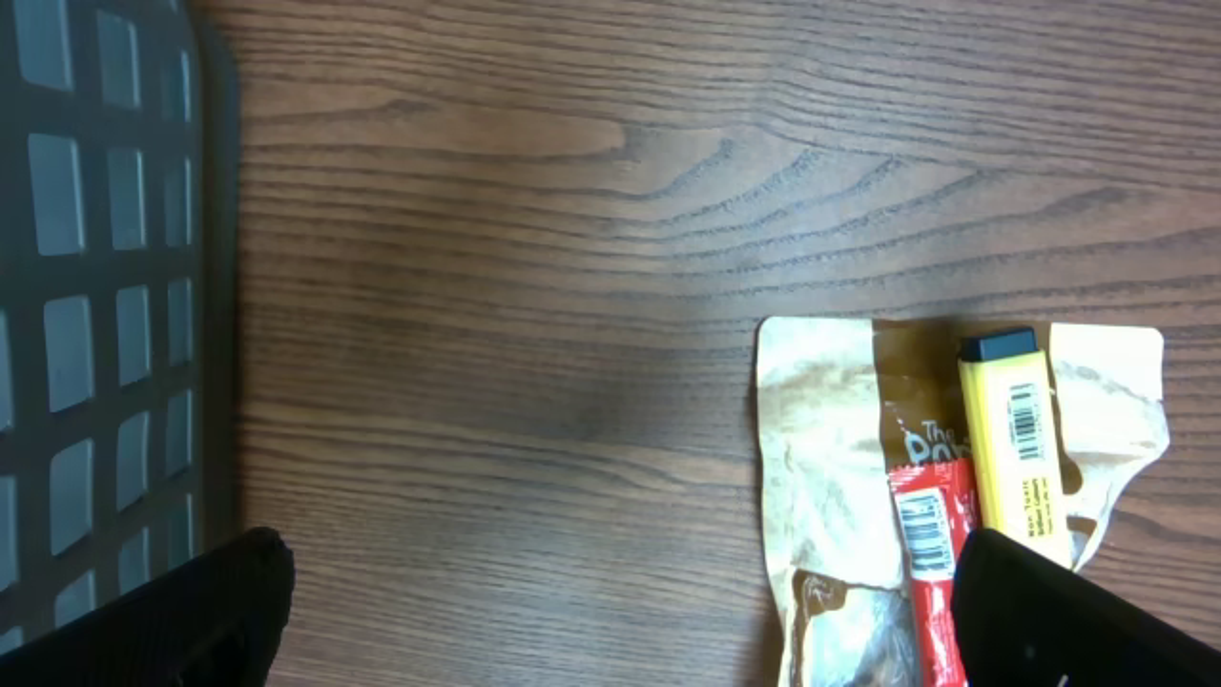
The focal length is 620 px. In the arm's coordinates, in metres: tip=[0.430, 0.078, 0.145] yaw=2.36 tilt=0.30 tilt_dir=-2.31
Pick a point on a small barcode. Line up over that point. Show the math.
Small barcode: pixel (1023, 394)
Where the gripper would land: (613, 368)
Error right in the picture ~ 0.136 m
Error up in the picture ~ 0.001 m
Picture right, in the arm's axes = (cos(yaw), sin(yaw)) = (cos(2.36), sin(2.36)) = (-0.710, 0.704)
Picture up, in the arm's axes = (-sin(yaw), cos(yaw)) = (-0.704, -0.710)
Move = error right * picture right + error up * picture up = 0.136 * (-0.710, 0.704) + 0.001 * (-0.704, -0.710) = (-0.097, 0.095) m
New position = tip + move = (0.430, 0.078) + (-0.097, 0.095) = (0.333, 0.173) m
Length of the move = sqrt((-0.097)**2 + 0.095**2) = 0.136 m
Lined up already (within 0.02 m)? 0.136 >= 0.02, so no
